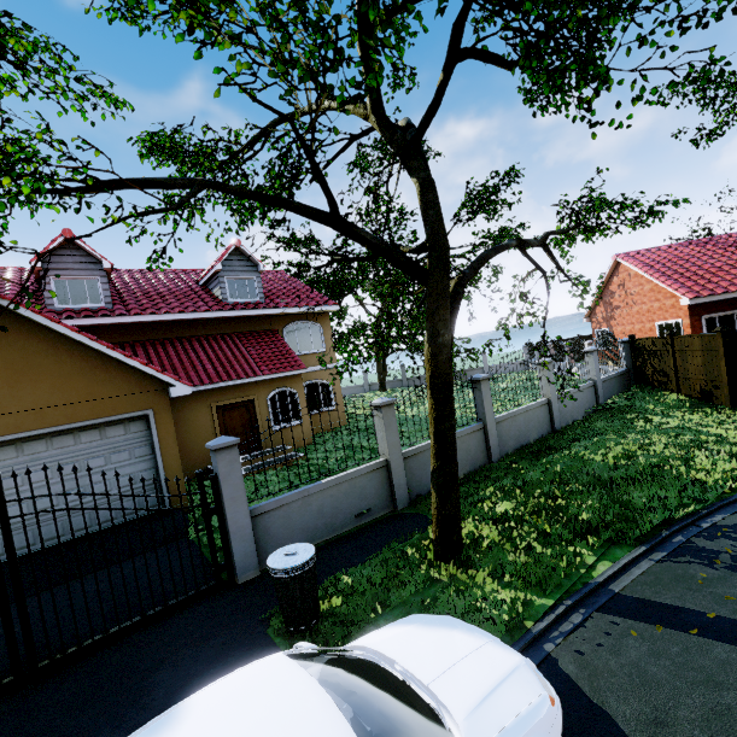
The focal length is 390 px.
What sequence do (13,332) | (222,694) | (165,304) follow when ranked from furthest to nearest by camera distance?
(165,304), (13,332), (222,694)

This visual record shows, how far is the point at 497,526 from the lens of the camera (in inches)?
283

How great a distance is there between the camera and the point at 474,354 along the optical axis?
35009mm

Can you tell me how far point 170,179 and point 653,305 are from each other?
73.2ft

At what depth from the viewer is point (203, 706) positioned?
259 centimetres

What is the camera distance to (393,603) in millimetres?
5456

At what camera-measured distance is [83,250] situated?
1420cm

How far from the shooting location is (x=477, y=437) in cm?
1088

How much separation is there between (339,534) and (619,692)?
523cm

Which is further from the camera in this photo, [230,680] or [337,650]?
[337,650]

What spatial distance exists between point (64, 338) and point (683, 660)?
39.2 feet

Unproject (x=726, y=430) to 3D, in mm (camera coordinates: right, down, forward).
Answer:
(9740, 1679, 10390)

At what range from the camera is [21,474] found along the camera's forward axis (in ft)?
27.4

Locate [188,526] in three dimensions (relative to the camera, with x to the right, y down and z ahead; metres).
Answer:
(-4.24, 3.74, 9.10)

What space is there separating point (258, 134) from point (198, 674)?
12.4 m

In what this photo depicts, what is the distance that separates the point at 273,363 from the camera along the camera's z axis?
1618 centimetres

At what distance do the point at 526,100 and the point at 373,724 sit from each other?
994 centimetres

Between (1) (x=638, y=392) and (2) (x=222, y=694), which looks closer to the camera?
(2) (x=222, y=694)

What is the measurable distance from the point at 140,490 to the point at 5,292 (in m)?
10.4

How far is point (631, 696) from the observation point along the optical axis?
362 centimetres

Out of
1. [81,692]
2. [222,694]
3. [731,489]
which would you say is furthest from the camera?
[731,489]

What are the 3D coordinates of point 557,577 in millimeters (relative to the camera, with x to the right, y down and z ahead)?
(2728, 3008, 5493)

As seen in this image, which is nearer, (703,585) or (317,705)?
(317,705)
